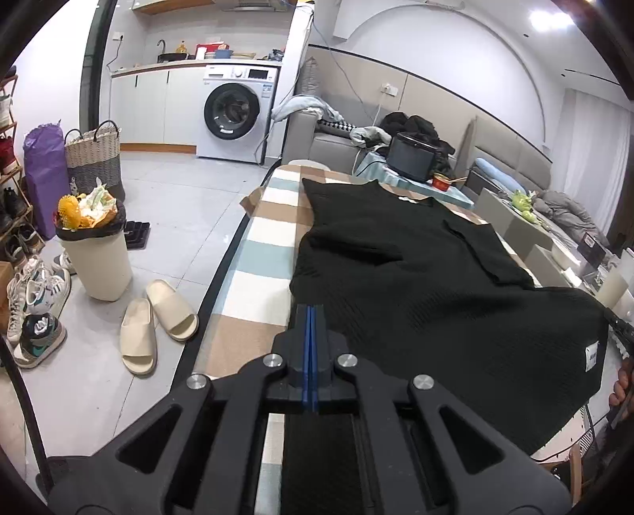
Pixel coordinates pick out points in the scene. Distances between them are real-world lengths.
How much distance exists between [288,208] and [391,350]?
350 mm

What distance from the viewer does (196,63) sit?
1711mm

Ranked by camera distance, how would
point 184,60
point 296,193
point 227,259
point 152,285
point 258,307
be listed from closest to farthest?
1. point 258,307
2. point 296,193
3. point 152,285
4. point 227,259
5. point 184,60

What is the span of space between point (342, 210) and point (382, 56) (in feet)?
8.906

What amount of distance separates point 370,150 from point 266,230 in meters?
1.800

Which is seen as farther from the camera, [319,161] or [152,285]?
[319,161]

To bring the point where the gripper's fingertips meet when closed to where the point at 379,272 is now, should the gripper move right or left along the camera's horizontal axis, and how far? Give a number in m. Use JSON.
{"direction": "right", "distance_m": 0.102}

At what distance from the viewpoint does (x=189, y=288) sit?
0.969 meters

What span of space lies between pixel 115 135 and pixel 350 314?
1.691 meters

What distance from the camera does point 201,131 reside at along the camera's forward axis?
2.124 meters

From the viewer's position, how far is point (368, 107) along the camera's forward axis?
2.383 metres

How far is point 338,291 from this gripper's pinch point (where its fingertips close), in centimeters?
17.0

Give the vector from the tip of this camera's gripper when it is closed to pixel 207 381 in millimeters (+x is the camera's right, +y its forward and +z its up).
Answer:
(-33, -65, -7)

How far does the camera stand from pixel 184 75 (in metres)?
1.762

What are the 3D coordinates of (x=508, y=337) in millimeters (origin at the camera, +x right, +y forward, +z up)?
(325, 282, -140)

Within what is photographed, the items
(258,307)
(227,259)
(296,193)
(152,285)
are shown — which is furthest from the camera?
(227,259)

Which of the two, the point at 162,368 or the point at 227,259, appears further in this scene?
the point at 227,259

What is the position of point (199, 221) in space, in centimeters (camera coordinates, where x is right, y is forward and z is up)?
(-69.6, 140.8, 19.2)

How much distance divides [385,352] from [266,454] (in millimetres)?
166

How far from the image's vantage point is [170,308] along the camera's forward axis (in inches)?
31.10

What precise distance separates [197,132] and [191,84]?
1.813 feet

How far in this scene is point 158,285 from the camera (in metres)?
0.869

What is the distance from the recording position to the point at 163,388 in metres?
0.594

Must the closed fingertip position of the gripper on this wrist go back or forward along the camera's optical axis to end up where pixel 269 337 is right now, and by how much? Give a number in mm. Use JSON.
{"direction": "forward", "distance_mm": 120}

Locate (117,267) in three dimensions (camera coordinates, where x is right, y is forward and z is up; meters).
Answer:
(-0.758, 0.740, -0.063)

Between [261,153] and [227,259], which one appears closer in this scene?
[227,259]

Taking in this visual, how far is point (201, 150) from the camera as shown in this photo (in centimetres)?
226.2
